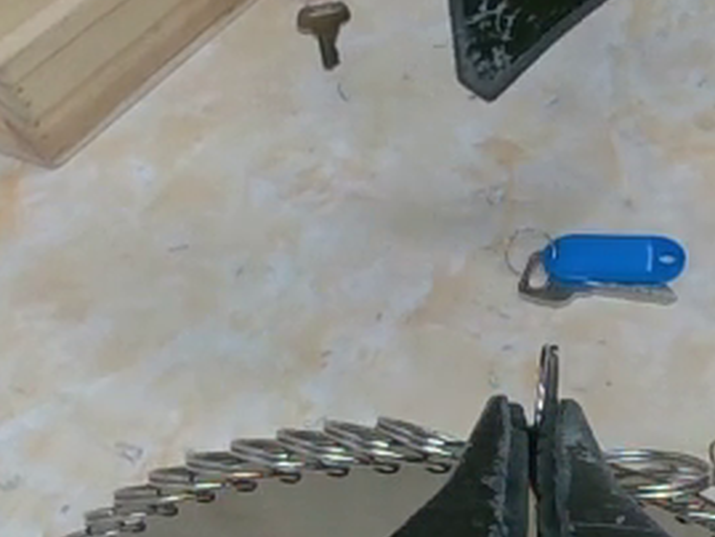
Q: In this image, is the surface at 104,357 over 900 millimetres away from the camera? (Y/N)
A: N.
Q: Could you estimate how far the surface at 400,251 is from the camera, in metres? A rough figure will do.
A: Roughly 0.38 metres.
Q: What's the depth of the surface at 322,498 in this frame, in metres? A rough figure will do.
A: 0.18 metres.
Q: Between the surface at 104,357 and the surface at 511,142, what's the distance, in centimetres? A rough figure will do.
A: It comes to 17 centimetres.
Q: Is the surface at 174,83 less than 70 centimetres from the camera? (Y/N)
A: Y.
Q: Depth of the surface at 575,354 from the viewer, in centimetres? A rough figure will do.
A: Looks like 32 centimetres.
